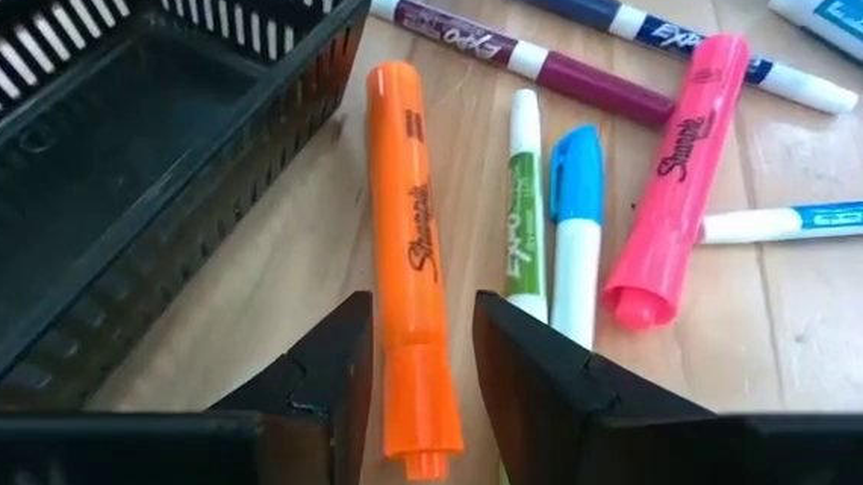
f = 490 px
> To get to the orange marker near (x=424, y=432), what vertical direction in the photo does the green marker near (x=524, y=219) need to move in?
[A] up
[B] down
B
> If the orange marker near (x=424, y=432) stays put, which way does the pink marker near (x=642, y=291) go to reach it, right or left?
[A] right
[B] left
B
> In camera terms, the target is the pink marker near (x=642, y=291): what left/right, up/down and forward/back move should the green marker near (x=524, y=219) make to get there?
[A] right 2.8 centimetres; down 2.0 centimetres; back 1.3 centimetres
[B] left 2.8 centimetres; down 2.0 centimetres; back 1.3 centimetres
A
